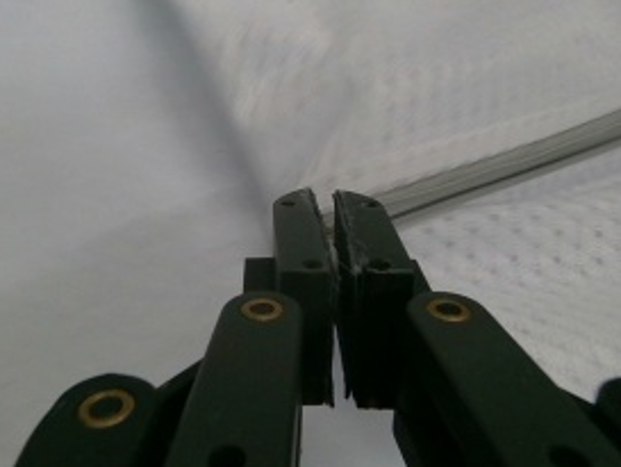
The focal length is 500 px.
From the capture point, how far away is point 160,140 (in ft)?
0.480

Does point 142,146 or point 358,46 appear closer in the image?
point 142,146

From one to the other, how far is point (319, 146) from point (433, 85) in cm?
6.3

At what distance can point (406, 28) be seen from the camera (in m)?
0.208

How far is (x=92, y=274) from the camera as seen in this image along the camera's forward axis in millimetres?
123

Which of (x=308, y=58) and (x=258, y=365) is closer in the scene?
(x=258, y=365)

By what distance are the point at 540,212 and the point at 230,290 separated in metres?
0.125

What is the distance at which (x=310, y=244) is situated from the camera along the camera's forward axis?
0.092 meters

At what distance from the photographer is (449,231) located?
17.7cm

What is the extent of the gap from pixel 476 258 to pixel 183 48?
12.5cm

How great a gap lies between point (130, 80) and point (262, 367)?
0.396 feet

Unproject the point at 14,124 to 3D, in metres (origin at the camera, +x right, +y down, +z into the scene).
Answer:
(-0.084, -0.031, 0.133)

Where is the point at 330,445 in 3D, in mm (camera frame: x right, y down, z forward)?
(4, 48, 112)

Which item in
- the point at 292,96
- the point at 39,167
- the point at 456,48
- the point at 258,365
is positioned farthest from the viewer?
the point at 456,48

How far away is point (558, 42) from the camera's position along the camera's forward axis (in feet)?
0.798

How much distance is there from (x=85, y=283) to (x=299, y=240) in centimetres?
6.3

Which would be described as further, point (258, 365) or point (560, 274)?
point (560, 274)

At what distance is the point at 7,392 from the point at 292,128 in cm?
11.0

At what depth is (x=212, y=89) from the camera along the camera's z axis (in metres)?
0.162

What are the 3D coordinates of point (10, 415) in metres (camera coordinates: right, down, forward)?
(-0.066, 0.040, 0.104)

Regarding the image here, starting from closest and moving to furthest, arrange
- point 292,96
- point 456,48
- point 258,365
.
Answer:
point 258,365
point 292,96
point 456,48

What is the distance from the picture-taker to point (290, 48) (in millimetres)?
176

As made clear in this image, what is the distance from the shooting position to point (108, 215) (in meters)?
0.131
